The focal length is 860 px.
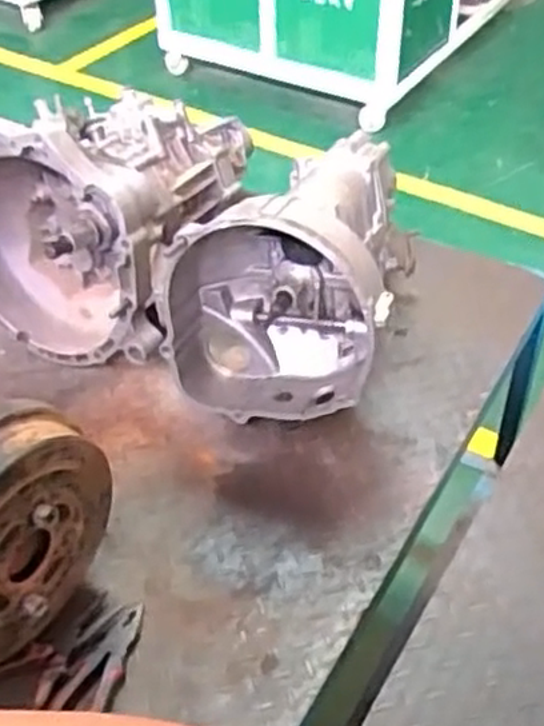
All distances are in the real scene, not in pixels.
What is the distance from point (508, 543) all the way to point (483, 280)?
0.516 m

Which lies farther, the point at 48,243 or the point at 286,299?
the point at 48,243

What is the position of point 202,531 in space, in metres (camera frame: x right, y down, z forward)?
(-0.084, 0.204, 1.043)

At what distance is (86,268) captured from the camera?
135.5cm

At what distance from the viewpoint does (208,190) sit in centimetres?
142.7

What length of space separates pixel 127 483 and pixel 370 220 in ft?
1.662

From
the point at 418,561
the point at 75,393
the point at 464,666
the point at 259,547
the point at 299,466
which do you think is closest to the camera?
the point at 464,666

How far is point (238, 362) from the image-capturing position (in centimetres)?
128.1

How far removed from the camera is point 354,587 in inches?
38.21

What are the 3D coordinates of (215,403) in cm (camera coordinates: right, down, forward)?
(-7.8, 5.7, 119.1)

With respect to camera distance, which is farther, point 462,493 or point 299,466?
point 462,493

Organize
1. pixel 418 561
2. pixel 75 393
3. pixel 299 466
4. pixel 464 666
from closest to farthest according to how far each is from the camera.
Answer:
pixel 464 666
pixel 299 466
pixel 75 393
pixel 418 561

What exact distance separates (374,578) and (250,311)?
410 mm

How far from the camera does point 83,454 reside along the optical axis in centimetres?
86.2

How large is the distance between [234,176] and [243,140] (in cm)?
11.7

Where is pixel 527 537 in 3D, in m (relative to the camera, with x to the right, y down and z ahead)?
(0.304, 0.208, 1.018)

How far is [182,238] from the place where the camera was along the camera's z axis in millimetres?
1036

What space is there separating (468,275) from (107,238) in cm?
57.5

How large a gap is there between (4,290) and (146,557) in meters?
0.508

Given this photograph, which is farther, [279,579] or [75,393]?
[75,393]

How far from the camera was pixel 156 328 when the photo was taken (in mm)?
1189

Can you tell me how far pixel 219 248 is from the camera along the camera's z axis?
1.159 m

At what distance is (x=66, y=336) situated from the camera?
129.2 cm
